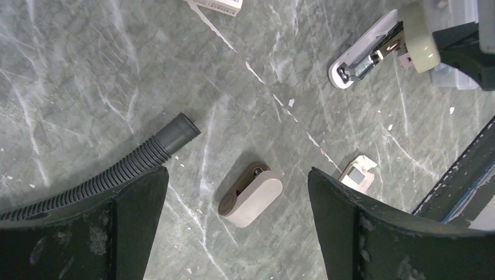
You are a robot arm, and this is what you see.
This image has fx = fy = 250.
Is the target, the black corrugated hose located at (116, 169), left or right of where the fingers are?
left
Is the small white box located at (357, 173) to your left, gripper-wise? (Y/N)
N
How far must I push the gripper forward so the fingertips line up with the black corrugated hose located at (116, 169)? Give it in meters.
0.028 meters
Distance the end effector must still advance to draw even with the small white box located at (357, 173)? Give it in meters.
0.079 meters
